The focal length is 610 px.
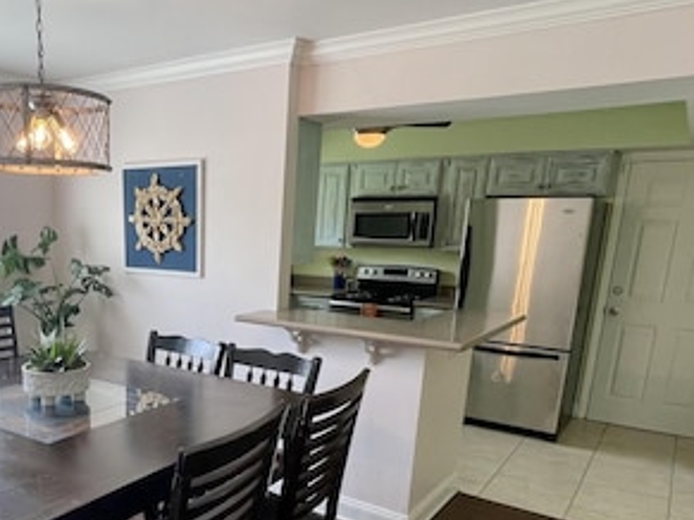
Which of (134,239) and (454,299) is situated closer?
(134,239)

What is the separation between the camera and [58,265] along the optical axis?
4.05 meters

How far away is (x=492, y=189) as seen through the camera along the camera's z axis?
205 inches

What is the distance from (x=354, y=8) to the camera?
2.86m

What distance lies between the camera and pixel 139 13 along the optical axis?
2.76 metres

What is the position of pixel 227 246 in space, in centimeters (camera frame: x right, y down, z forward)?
(-69, -6, 346)

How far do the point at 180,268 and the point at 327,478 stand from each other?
6.93 ft

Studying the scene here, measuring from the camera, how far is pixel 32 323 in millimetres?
3896

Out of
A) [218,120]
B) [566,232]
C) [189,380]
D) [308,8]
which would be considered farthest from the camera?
[566,232]

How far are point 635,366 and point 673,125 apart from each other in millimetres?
1705

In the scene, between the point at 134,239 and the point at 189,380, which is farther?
the point at 134,239

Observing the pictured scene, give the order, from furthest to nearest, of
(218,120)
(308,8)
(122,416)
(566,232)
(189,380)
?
(566,232)
(218,120)
(308,8)
(189,380)
(122,416)

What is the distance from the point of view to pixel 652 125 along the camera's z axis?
16.1 ft

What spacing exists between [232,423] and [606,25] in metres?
2.13

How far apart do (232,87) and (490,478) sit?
8.90ft

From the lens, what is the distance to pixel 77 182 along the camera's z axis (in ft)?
12.9

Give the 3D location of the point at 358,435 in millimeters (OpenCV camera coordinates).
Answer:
(45, 889, 3057)

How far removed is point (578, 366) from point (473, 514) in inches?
93.3

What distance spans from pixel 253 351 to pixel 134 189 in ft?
5.76

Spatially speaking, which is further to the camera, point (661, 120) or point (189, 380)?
point (661, 120)

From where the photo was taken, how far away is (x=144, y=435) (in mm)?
1666

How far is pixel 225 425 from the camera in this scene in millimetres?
1806

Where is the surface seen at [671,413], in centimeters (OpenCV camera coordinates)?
(233, 122, 511)
